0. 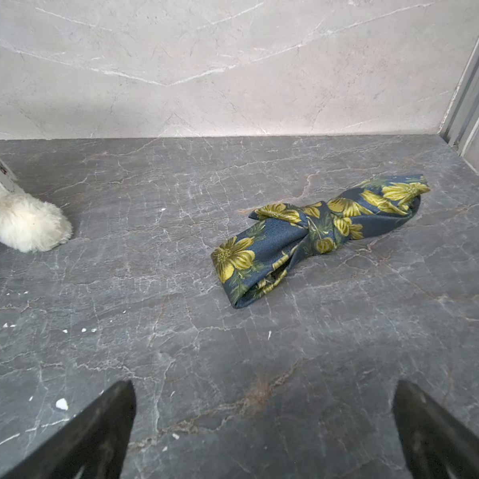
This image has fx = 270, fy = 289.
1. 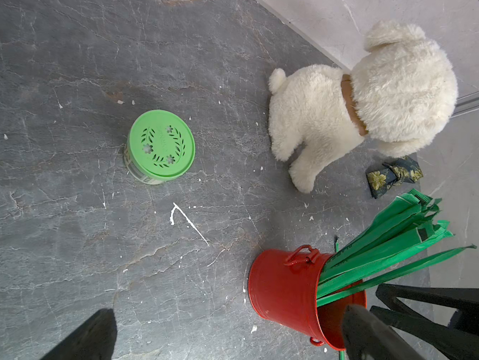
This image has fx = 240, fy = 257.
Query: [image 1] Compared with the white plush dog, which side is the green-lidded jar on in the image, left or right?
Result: Left.
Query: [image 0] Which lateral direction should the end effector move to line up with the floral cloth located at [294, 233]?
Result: Right.
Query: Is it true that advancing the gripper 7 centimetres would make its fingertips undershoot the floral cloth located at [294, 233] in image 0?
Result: Yes.
